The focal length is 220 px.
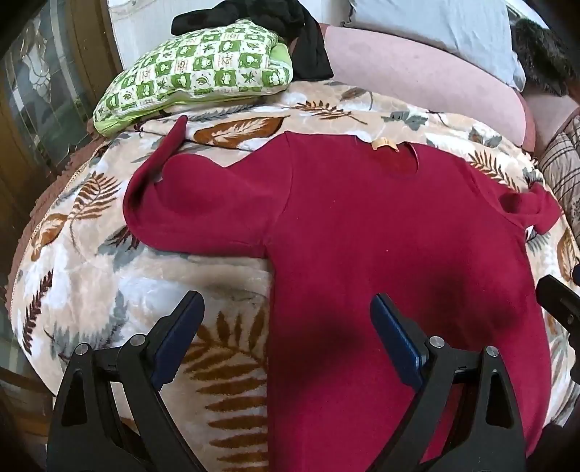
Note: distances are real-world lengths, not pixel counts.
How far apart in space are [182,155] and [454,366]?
27.6 cm

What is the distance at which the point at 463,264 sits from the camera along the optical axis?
186mm

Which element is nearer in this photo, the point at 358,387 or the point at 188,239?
the point at 358,387

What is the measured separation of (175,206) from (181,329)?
0.544 ft

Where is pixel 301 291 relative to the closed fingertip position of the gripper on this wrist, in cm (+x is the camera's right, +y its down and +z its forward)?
(1.2, 0.8, 4.8)

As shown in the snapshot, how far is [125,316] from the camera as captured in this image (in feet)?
0.538

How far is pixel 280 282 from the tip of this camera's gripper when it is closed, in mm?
51

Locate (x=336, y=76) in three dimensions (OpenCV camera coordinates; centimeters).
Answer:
(11.4, -36.9, 40.6)

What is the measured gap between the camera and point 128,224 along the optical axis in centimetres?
19.2

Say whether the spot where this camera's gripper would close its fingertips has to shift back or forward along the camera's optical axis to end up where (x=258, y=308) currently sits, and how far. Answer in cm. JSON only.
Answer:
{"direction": "forward", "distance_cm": 4.9}

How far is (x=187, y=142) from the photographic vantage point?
1.137 feet

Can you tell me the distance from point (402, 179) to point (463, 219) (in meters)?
0.101

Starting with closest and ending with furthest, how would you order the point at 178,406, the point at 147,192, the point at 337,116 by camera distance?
the point at 178,406 → the point at 147,192 → the point at 337,116

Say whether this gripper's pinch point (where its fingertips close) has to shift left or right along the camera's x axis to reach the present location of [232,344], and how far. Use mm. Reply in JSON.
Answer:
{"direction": "left", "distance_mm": 43}

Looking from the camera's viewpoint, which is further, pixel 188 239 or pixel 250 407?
pixel 188 239

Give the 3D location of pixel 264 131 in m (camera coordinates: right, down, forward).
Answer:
(-0.038, -0.177, 0.342)

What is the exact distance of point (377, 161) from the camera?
0.283 meters

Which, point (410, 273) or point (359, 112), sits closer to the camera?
point (410, 273)

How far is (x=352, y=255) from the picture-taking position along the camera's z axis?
0.199 m

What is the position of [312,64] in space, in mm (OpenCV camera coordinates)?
(58, -395, 395)

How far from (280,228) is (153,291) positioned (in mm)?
134

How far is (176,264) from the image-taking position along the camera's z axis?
19.0 cm

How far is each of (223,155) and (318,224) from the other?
19.1 cm

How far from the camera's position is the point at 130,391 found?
4.3 centimetres

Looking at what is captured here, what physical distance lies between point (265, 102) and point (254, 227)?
1.210 ft

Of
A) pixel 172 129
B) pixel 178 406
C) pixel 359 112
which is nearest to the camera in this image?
pixel 178 406

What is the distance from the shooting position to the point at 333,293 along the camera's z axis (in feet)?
0.585
